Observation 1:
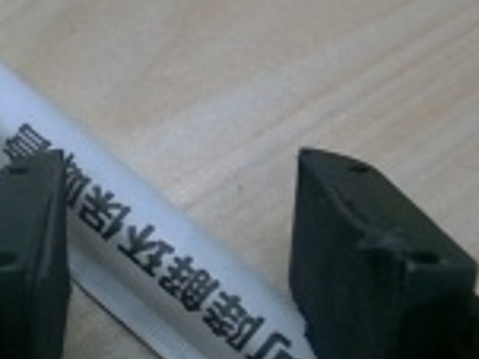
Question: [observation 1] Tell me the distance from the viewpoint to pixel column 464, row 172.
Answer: 12.8 cm

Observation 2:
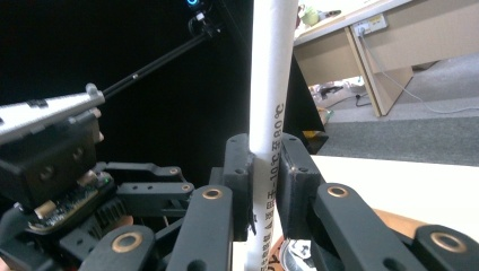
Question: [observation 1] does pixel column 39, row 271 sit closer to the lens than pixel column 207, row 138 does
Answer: yes

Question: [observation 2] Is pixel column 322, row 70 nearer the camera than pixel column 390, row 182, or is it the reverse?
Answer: pixel column 390, row 182

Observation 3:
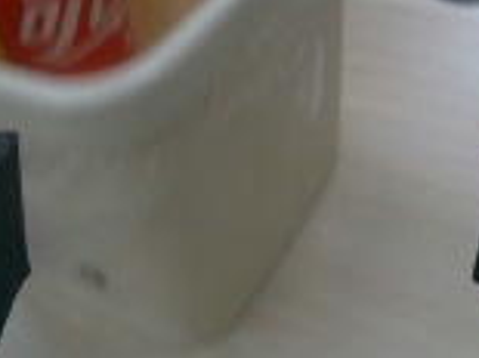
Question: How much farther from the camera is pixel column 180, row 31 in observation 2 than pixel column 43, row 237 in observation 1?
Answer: 127.3 cm

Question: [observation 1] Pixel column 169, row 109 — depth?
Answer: 12.4 cm

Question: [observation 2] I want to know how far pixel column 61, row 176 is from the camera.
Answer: 14.3 cm

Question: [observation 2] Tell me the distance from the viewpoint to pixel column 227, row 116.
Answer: 151.7 cm

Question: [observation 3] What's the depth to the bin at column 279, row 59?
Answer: 23.0 cm

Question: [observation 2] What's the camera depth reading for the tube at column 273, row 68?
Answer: 7.1 cm

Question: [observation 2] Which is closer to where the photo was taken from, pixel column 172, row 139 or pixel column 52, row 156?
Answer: pixel column 52, row 156

